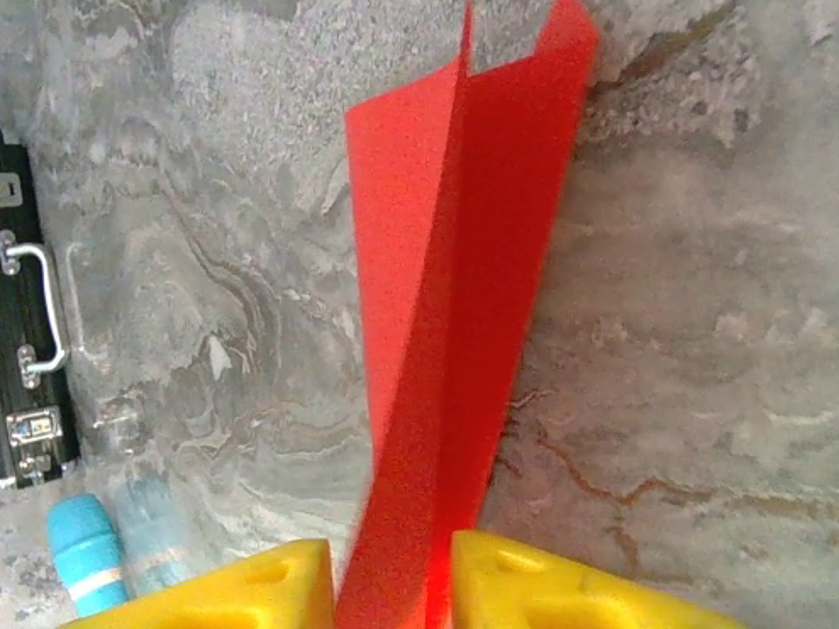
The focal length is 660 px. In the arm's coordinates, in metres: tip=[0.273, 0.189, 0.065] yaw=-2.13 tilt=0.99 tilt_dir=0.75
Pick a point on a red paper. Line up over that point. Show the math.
Red paper: pixel (478, 194)
Spot straight below the gripper: (625, 470)
Offset right in the picture ≈ -0.034 m
Offset up in the picture ≈ 0.050 m
Picture right, in the arm's axes = (cos(yaw), sin(yaw)) = (cos(-2.13), sin(-2.13)) = (-0.531, -0.848)
Picture up, in the arm's axes = (-sin(yaw), cos(yaw)) = (0.848, -0.531)
Move = offset right · picture right + offset up · picture up = -0.034 · (-0.531, -0.848) + 0.050 · (0.848, -0.531) = (0.060, 0.002) m
New position = tip + move = (0.273, 0.189) + (0.060, 0.002) = (0.333, 0.191) m
Distance to move = √(0.060² + 0.002²) = 0.060 m
Lined up before moving (within 0.02 m)? 0.060 ≥ 0.02, so no
